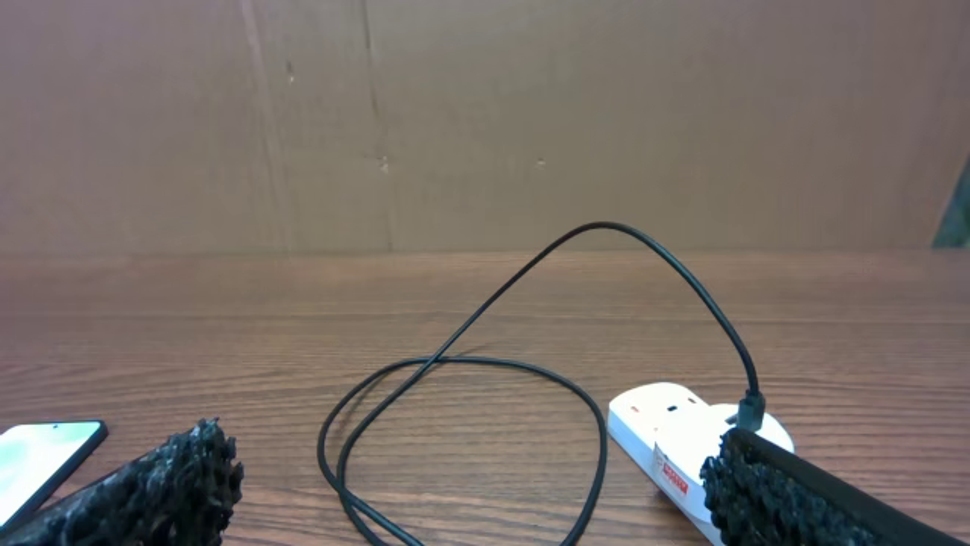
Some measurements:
sideways move needed to align with the phone? Roughly is fine.
Answer: Left 307 millimetres
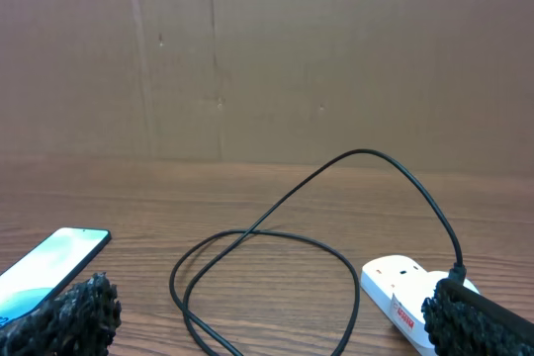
sideways move needed to align with the phone? Roughly is fine.
Answer: Left 261 millimetres
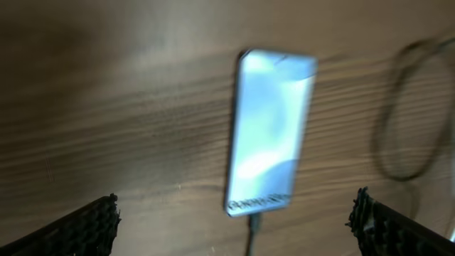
sideways move needed to align with the phone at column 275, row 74? Roughly is fine.
Answer: Right 41 millimetres
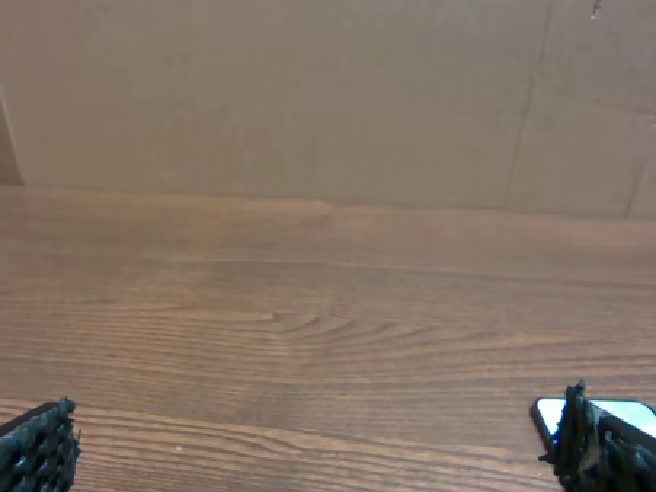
sideways move needed to align with the phone? Roughly is fine.
Answer: Right 216 millimetres
